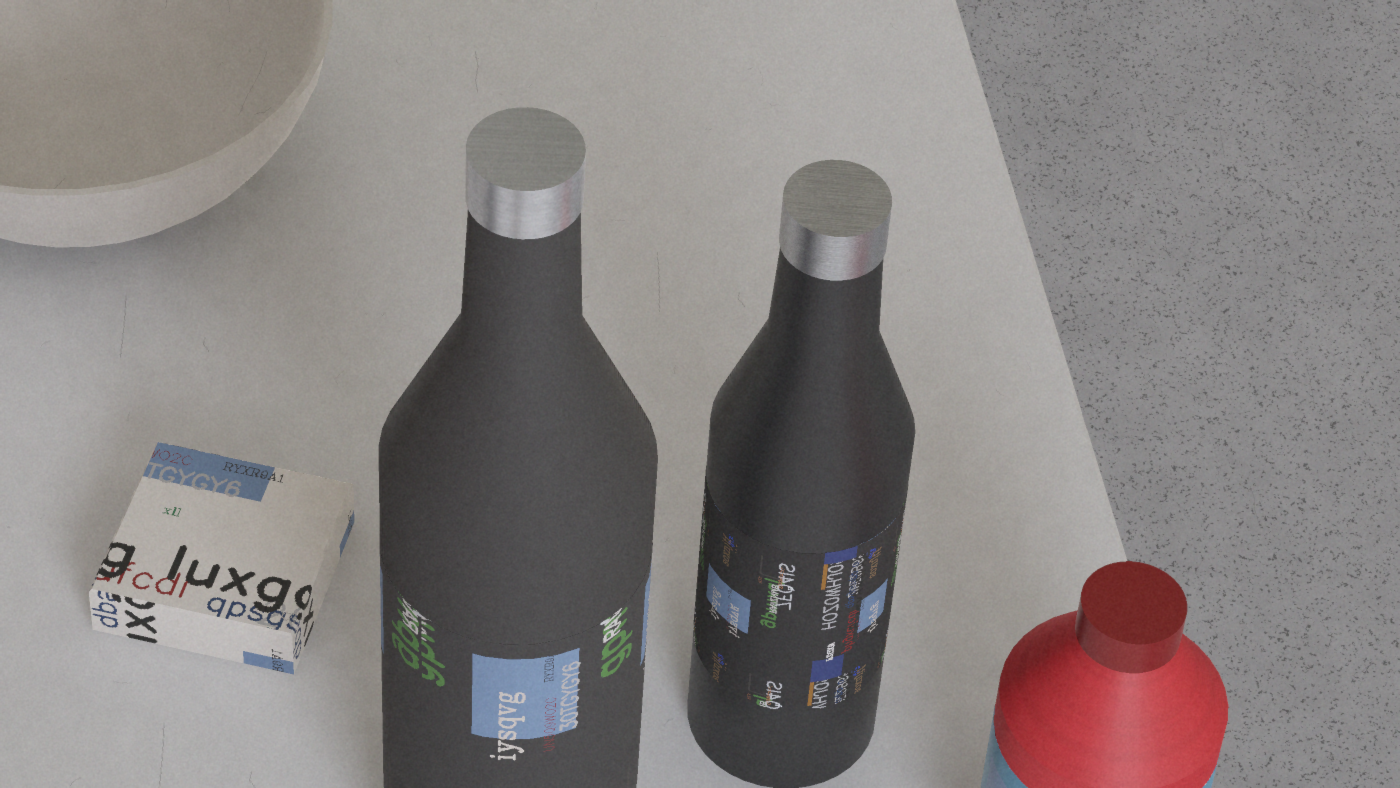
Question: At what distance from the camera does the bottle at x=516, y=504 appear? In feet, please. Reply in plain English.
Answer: The depth of the bottle at x=516, y=504 is 3.3 ft.

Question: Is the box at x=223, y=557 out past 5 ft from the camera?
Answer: No

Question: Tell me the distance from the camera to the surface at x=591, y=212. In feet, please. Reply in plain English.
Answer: The surface at x=591, y=212 is at a depth of 4.5 ft.

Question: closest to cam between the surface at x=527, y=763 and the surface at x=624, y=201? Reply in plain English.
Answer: Checking the surface at x=527, y=763 against the surface at x=624, y=201, the one with less depth is the surface at x=527, y=763.

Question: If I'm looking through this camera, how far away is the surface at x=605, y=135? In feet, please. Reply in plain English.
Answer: Relative to the camera, the surface at x=605, y=135 sits at a depth of 4.6 ft.

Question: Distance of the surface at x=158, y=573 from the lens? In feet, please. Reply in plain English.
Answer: The z-distance from the camera to the surface at x=158, y=573 is 4.0 ft.

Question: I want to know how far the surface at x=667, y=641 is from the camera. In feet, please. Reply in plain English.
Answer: Relative to the camera, the surface at x=667, y=641 sits at a depth of 4.1 ft.

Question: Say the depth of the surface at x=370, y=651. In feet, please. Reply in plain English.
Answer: The depth at the surface at x=370, y=651 is 4.1 ft.

